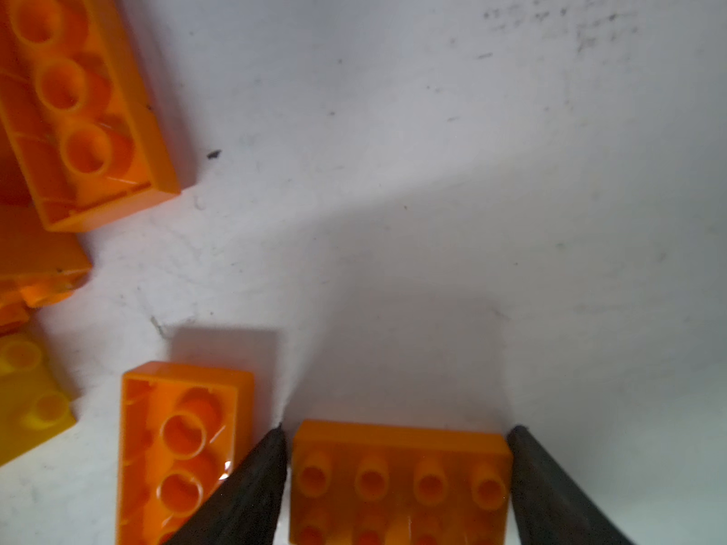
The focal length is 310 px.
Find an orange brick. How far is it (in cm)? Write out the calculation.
Position in the image: (388, 485)
Opposite edges: (292, 482), (508, 489)
Size in pixels = sqrt((508 - 292)^2 + (489 - 482)^2) = 216 px
Real size ≈ 6.0 cm
Distance from the camera = focal length * real size / size in pixels = 310 * 6.0 / 216 = 8.6 cm
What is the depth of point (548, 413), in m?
0.097
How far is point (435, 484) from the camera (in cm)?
8.8
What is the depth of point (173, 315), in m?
0.094
